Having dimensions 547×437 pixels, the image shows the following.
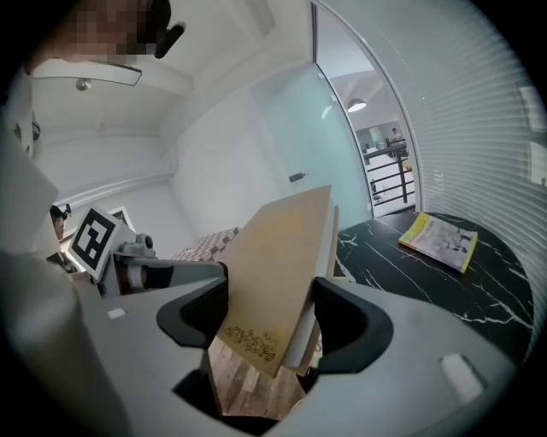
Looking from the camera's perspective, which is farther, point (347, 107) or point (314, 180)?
point (347, 107)

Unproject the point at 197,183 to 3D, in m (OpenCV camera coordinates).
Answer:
(-1.247, -0.524, 1.914)

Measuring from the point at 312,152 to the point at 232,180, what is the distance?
1.124m

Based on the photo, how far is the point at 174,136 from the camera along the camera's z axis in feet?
5.722

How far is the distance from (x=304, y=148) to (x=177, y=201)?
2.425 metres

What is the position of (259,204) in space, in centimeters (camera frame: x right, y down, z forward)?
(-19.6, -15.5, 175.7)

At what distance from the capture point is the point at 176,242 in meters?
1.975

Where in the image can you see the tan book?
[279,272]

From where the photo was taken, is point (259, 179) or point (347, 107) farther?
point (347, 107)

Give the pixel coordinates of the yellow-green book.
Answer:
[440,241]

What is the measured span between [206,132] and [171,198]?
4.633ft

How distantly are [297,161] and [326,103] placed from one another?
78.9 cm

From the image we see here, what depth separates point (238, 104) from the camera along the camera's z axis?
135.4 centimetres

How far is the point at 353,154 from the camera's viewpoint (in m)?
1.278

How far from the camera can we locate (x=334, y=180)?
4.675ft

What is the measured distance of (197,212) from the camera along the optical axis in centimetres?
210.1

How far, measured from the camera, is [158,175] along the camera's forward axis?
170.8 cm

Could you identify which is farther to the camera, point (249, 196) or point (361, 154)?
point (249, 196)

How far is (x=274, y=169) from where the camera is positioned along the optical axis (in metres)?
1.544
